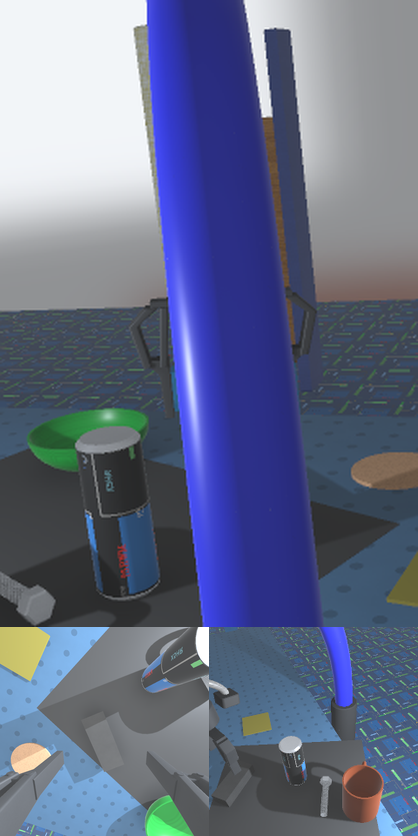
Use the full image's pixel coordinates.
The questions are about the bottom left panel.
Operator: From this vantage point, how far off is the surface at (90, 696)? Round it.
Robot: 22 centimeters
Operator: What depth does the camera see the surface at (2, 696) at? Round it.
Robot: 22 centimeters
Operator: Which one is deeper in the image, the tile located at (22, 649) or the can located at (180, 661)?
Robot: the tile
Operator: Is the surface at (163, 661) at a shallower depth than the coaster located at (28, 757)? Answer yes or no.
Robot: yes
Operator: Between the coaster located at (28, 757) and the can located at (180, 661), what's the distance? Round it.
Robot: 31 centimeters
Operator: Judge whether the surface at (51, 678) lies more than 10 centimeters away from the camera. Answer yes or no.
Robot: yes
